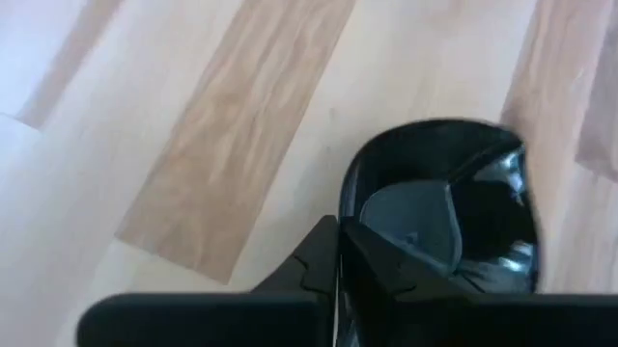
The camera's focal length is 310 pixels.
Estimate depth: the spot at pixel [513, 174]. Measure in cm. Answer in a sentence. The range from the camera to the spot at pixel [513, 174] is 12.4 centimeters.
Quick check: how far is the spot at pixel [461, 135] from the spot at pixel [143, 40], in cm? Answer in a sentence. The spot at pixel [461, 135] and the spot at pixel [143, 40] sit about 13.6 centimeters from each other.
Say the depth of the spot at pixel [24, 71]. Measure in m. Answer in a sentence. The camera sees the spot at pixel [24, 71] at a depth of 0.123 meters.
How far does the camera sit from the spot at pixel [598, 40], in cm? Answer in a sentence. The z-distance from the camera to the spot at pixel [598, 40] is 16.6 centimeters.
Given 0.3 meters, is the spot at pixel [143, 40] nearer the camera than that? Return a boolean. true
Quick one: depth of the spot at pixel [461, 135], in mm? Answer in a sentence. The spot at pixel [461, 135] appears at a camera distance of 123 millimeters.
